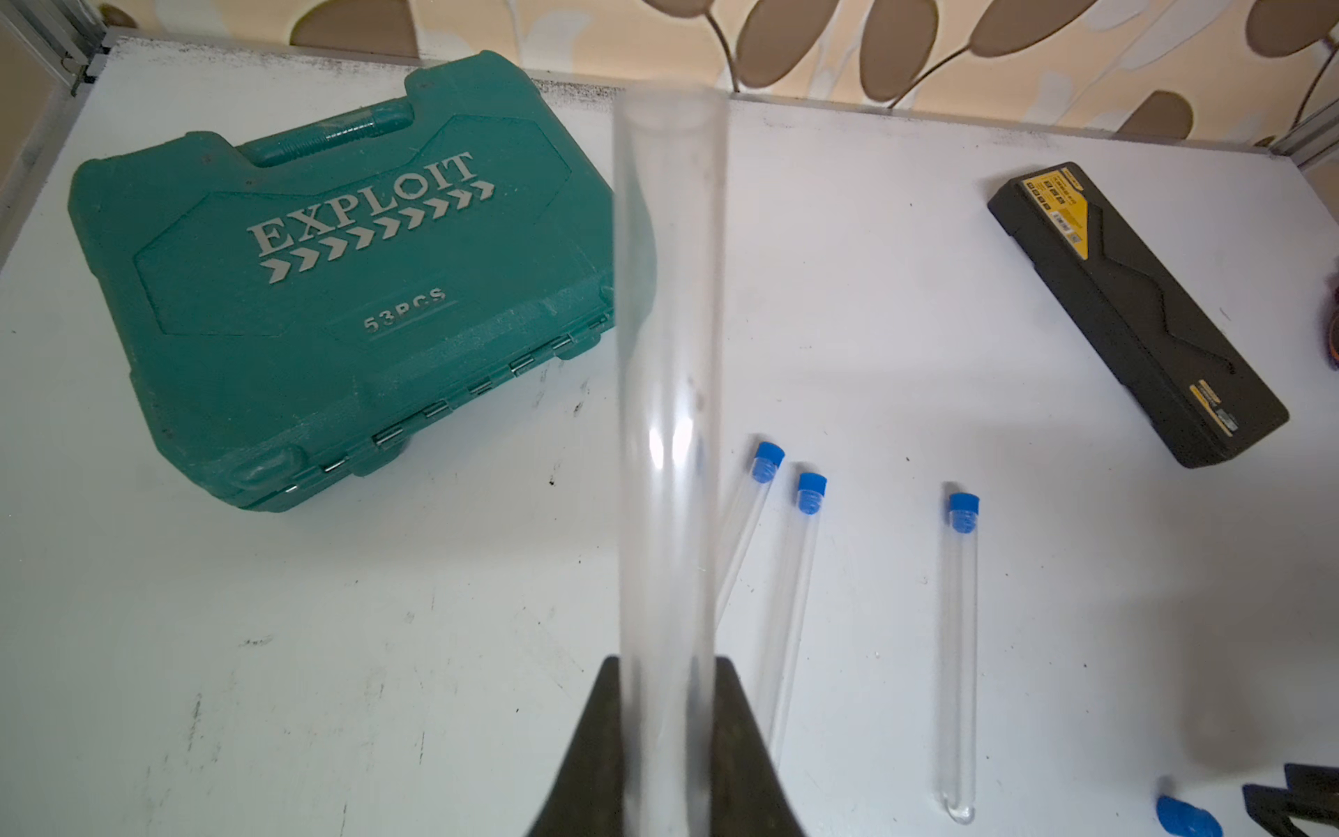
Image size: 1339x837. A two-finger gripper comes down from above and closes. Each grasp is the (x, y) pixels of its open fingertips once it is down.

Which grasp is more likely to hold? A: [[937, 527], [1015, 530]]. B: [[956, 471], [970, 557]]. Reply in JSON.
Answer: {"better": "B", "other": "slips"}

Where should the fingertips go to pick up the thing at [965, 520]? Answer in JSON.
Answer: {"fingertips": [[928, 512], [992, 509]]}

